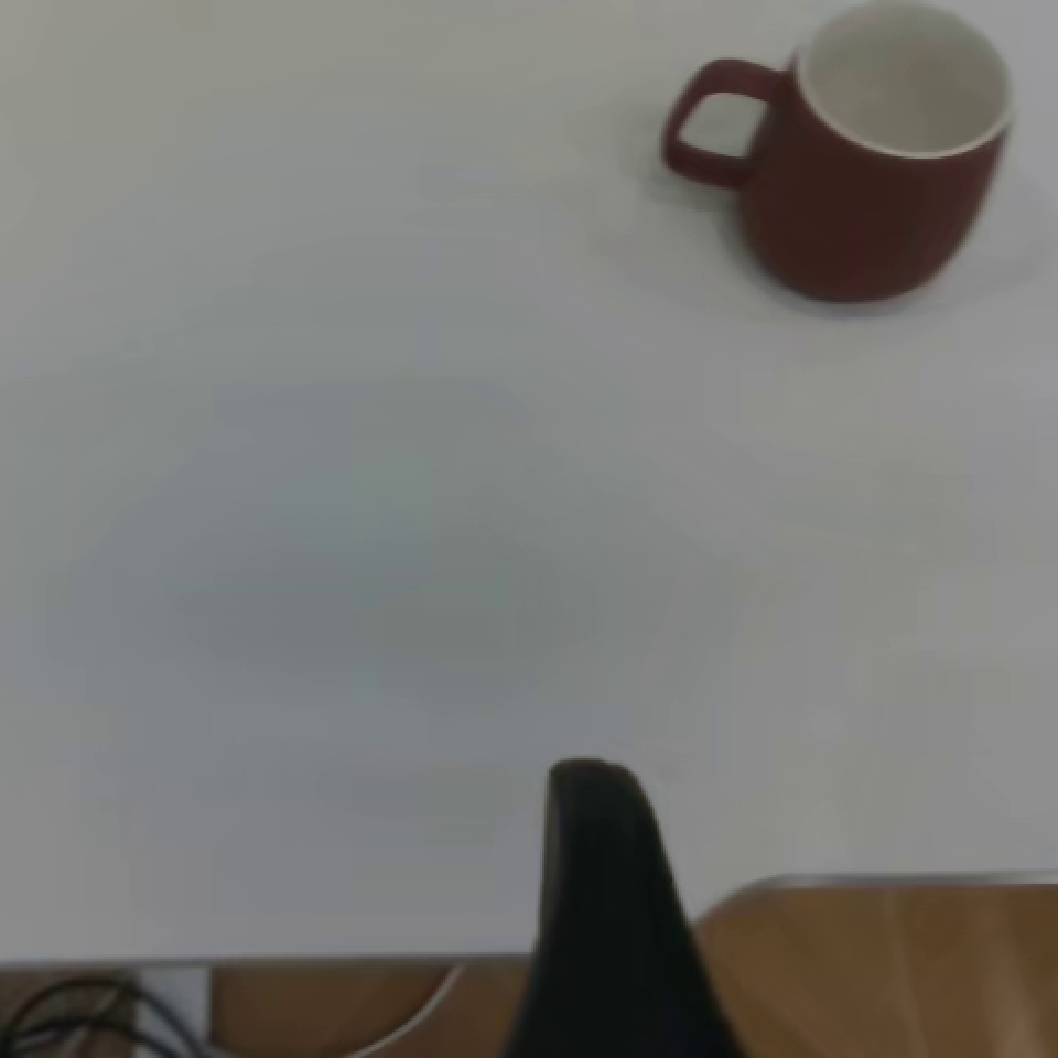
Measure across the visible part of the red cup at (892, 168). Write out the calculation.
True span ≈ 9.8 cm
Endpoints: (791, 65), (962, 240)
Span in the image = √((962 - 791)² + (240 - 65)²) = 245 px
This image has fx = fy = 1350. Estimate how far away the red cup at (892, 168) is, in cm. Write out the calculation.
Distance = focal length · true span / span in the image = 1350 · 9.8 / 245 = 54.0 cm
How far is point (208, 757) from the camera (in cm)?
49.4
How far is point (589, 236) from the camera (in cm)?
58.7
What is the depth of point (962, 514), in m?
0.522
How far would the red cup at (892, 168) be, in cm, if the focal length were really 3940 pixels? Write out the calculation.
Distance = focal length · true span / span in the image = 3940 · 9.8 / 245 = 157.6 cm
